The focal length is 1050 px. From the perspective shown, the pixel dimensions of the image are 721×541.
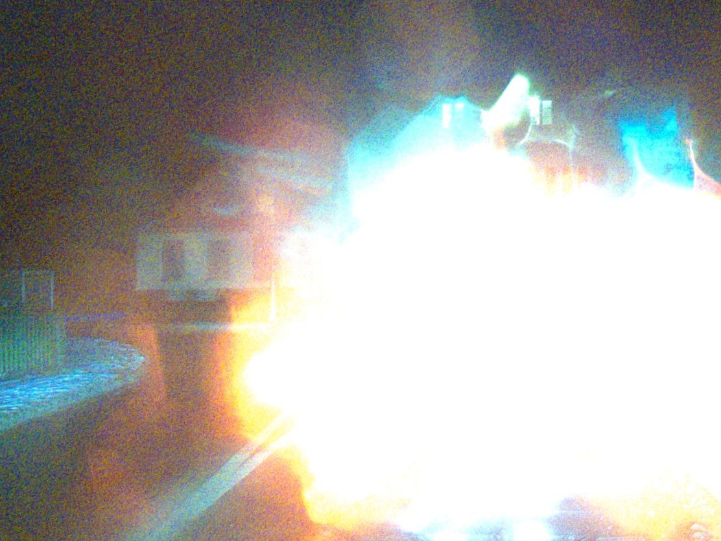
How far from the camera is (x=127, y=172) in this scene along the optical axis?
69.3 metres

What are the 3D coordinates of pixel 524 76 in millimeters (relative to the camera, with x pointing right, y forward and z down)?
(7794, 49237, -8782)

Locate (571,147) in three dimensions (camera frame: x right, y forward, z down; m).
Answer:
(9.79, 48.03, -5.45)

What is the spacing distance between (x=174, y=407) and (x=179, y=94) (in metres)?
56.8

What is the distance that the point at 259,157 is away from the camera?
213ft

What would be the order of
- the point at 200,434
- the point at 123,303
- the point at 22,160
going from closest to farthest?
the point at 200,434
the point at 123,303
the point at 22,160

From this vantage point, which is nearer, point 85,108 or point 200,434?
point 200,434

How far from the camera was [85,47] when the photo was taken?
254ft

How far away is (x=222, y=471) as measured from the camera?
338 inches

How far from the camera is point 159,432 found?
1127cm

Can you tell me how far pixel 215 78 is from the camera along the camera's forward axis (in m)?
70.1

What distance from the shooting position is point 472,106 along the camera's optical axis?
49517mm

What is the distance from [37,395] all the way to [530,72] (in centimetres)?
3916

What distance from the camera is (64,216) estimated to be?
65.9 metres

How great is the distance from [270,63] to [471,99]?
3062 centimetres

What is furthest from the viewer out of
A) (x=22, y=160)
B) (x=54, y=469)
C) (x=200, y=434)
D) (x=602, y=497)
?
(x=22, y=160)

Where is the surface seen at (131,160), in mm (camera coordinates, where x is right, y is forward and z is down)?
(-14632, 69347, -6741)

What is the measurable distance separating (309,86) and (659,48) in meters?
52.9

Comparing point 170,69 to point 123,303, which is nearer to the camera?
point 123,303

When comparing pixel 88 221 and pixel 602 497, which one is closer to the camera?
pixel 602 497

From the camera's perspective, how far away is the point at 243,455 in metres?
9.33

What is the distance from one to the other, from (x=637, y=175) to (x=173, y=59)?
56.6 metres

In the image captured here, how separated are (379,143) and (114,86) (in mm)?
25713
